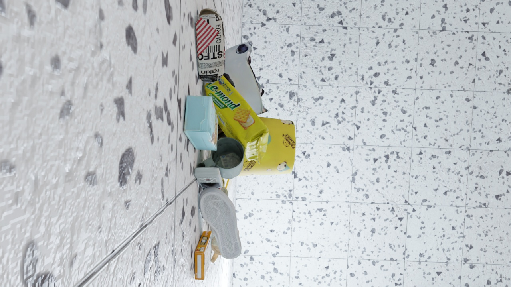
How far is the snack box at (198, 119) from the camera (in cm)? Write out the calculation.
Edge pixels: (202, 95), (199, 149)
Physical size parallel to the image plane ≈ 11.5 cm
Size in pixels = √((202 − 199)² + (149 − 95)²) = 54 px
Focal length ≈ 370 px
Depth = focal length × physical size ÷ size in pixels = 370 × 11.5 ÷ 54 = 78.8 cm
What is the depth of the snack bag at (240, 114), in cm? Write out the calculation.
Edge pixels: (206, 83), (264, 154)
Physical size parallel to the image plane ≈ 24.2 cm
Size in pixels = √((264 − 206)² + (154 − 83)²) = 92 px
Depth = focal length × physical size ÷ size in pixels = 370 × 24.2 ÷ 92 = 97.3 cm
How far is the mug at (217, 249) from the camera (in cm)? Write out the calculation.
Edge pixels: (211, 247), (240, 247)
Physical size parallel to the image plane ≈ 10.6 cm
Size in pixels = 240 − 211 = 29 px
Depth = focal length × physical size ÷ size in pixels = 370 × 10.6 ÷ 29 = 135.2 cm
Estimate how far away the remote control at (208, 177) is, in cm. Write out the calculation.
Edge pixels: (195, 177), (221, 177)
Physical size parallel to the image plane ≈ 6.5 cm
Size in pixels = 221 − 195 = 26 px
Depth = focal length × physical size ÷ size in pixels = 370 × 6.5 ÷ 26 = 92.5 cm
